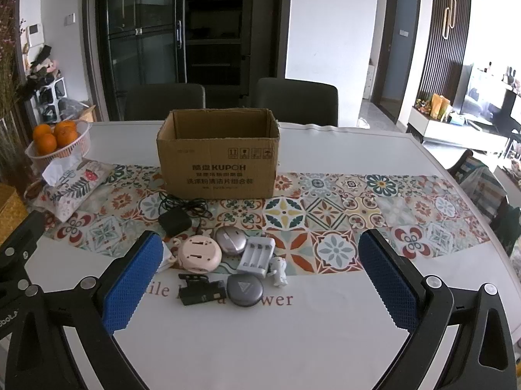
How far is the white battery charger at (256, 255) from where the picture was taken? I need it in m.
0.381

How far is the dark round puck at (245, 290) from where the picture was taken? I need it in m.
0.312

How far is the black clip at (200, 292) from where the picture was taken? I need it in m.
0.306

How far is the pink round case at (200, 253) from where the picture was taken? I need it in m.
0.353

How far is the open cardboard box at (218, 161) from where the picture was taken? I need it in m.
0.436

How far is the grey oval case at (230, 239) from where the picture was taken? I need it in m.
0.386

